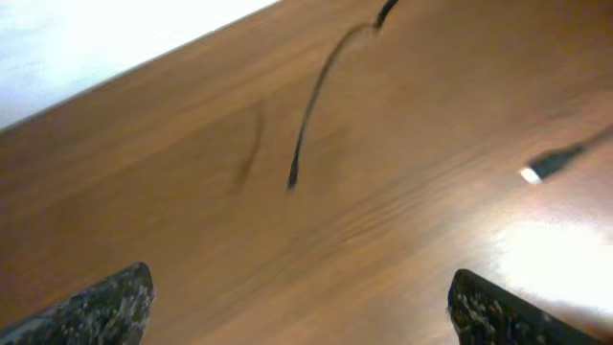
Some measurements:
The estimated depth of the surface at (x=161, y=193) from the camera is 46.7 cm.
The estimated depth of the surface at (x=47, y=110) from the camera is 48.6 cm.
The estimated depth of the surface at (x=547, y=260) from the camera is 46.5 cm.
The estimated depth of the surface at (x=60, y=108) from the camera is 48.8 cm.
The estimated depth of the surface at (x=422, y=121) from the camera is 50.4 cm.
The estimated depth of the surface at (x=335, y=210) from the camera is 47.0 cm.
